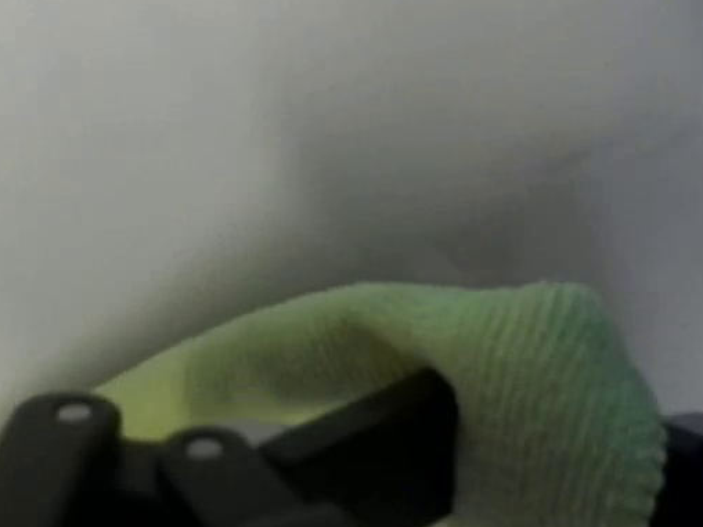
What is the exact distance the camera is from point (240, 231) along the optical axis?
0.22 metres

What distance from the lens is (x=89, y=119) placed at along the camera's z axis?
0.20m

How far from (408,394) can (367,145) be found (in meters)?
0.08

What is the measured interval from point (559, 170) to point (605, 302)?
0.111 feet

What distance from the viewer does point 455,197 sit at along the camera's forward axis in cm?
22.2

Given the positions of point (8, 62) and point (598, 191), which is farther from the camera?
point (598, 191)

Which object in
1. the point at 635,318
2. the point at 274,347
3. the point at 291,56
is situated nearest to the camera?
the point at 274,347

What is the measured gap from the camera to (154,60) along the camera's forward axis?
7.94 inches

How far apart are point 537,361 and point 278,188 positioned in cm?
8.2

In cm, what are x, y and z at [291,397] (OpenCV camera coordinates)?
(-1.1, 2.4, 18.3)

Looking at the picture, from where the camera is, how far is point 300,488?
136 millimetres

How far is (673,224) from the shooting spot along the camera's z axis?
233 millimetres

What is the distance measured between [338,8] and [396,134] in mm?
29

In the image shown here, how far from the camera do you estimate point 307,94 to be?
0.21m

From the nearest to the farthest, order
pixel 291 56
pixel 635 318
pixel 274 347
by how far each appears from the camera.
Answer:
1. pixel 274 347
2. pixel 291 56
3. pixel 635 318

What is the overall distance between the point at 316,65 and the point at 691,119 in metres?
0.08

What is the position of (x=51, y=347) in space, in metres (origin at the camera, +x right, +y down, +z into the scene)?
(-0.066, 0.018, 0.218)

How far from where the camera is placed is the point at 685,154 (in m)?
0.23

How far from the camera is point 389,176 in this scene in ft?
0.72

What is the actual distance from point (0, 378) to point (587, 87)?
0.463 feet

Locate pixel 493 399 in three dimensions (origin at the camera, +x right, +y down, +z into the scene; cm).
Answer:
(2.1, 2.0, 15.5)

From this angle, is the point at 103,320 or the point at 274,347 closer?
the point at 274,347
